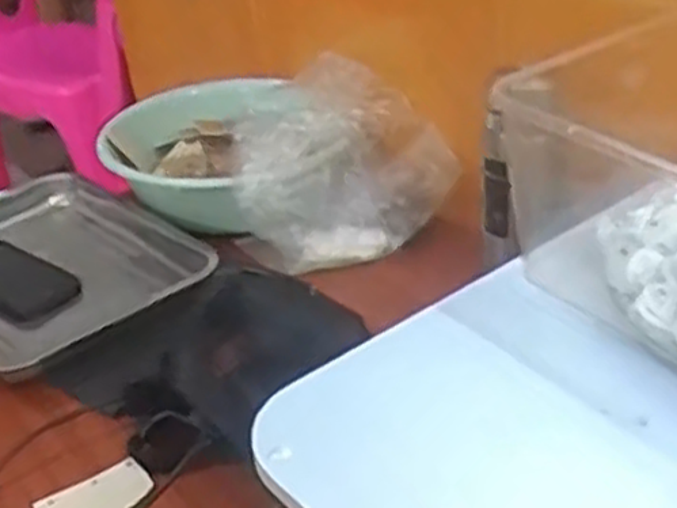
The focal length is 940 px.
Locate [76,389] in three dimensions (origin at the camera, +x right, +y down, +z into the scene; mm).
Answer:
(-248, 128, 898)

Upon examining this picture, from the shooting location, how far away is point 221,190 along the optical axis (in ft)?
3.473

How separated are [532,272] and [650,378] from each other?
0.388 feet

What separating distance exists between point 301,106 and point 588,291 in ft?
1.630

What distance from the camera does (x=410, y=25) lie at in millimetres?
1275

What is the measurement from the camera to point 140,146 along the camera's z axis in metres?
1.173

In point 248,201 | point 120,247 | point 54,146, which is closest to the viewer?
point 248,201

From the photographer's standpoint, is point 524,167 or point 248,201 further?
point 248,201

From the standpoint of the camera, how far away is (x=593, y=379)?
0.543 metres

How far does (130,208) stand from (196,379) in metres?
0.479

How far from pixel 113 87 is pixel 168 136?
1083 mm

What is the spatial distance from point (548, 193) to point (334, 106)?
286 mm

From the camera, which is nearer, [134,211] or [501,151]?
[501,151]

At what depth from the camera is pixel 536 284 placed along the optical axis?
2.047ft

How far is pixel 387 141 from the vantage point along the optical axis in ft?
3.429

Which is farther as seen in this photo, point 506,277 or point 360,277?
point 360,277

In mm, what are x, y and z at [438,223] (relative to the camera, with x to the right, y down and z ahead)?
(110, -33, 1026)

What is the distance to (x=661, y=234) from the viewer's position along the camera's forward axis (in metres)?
0.592

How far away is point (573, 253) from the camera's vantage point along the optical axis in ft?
2.112

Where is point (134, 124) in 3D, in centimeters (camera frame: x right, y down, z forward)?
(-25.0, -15.9, 116.3)

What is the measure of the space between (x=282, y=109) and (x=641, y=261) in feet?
1.698

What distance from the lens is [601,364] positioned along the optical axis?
1.815 ft

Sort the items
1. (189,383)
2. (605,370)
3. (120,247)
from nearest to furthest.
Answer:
1. (605,370)
2. (189,383)
3. (120,247)
